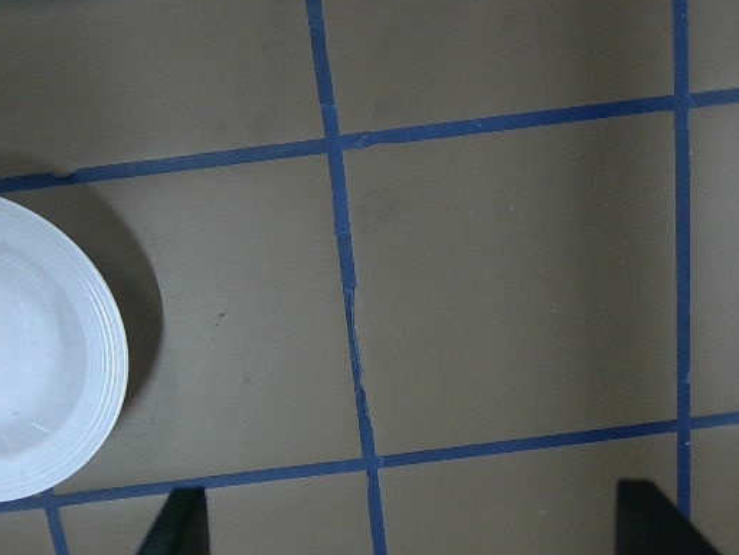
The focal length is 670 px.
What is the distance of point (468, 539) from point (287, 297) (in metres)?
0.241

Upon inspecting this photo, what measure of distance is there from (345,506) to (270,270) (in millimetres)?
195

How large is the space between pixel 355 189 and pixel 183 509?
0.341 m

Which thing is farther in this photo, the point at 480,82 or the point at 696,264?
the point at 696,264

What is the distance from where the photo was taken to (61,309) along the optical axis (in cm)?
45.7

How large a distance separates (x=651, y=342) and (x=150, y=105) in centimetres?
39.3

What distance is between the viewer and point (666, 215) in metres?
0.470

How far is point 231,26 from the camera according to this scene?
0.427 meters

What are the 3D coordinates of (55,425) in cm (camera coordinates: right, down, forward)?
(-22.0, 10.4, 46.8)

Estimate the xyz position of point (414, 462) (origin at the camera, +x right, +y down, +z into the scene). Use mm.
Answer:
(34, 140, 512)

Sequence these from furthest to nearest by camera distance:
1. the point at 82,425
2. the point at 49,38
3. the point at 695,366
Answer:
the point at 695,366 > the point at 82,425 > the point at 49,38

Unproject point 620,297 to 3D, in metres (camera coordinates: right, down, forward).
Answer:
(0.181, 0.014, 0.485)

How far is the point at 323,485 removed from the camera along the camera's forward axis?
51.4 cm

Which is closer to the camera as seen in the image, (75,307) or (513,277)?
(75,307)

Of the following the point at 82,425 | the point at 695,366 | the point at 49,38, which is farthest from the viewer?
the point at 695,366

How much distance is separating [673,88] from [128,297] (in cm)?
40.3

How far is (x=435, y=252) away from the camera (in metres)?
0.471

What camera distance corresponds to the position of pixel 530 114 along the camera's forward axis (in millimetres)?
449

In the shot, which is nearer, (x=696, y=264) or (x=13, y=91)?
(x=13, y=91)

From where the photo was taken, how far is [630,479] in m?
0.522

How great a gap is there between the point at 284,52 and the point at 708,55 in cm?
28.4

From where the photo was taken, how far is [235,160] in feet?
1.475

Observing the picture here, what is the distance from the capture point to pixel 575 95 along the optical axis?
447 mm
